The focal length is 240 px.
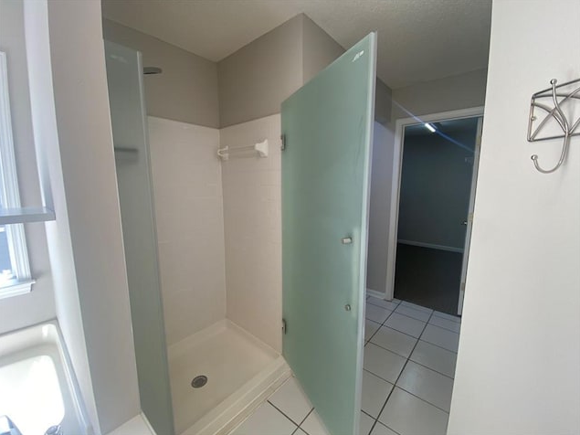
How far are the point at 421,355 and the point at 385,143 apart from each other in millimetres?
2166

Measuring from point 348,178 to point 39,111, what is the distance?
1.14 meters

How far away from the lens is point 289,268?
1.72 metres

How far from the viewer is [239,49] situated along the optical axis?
1906 mm

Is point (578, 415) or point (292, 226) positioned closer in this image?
point (578, 415)

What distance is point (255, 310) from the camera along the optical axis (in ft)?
6.94

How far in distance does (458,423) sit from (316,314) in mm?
796

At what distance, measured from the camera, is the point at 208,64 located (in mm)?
2072

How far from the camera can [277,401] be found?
5.11ft

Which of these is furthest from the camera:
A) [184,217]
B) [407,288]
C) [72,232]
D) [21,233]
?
[407,288]

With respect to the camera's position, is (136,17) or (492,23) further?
(136,17)

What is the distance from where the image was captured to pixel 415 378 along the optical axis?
68.5 inches

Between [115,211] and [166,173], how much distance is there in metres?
1.50

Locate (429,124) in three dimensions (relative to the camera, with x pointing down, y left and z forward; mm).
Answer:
(-1097, -1652, 2792)

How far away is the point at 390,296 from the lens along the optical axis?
2886 millimetres

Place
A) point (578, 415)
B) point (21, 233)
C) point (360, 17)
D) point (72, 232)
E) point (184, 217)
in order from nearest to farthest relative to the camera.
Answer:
point (72, 232)
point (578, 415)
point (21, 233)
point (360, 17)
point (184, 217)

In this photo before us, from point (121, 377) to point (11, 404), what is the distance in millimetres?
833

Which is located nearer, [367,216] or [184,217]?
[367,216]

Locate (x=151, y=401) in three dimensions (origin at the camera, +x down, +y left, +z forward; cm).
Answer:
(82, 62, 106)

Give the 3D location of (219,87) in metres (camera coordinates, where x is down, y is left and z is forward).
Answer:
(-1.18, 0.64, 2.14)

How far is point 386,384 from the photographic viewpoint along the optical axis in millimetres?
1699

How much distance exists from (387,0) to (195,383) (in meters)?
2.86

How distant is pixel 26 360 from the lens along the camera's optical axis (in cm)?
115
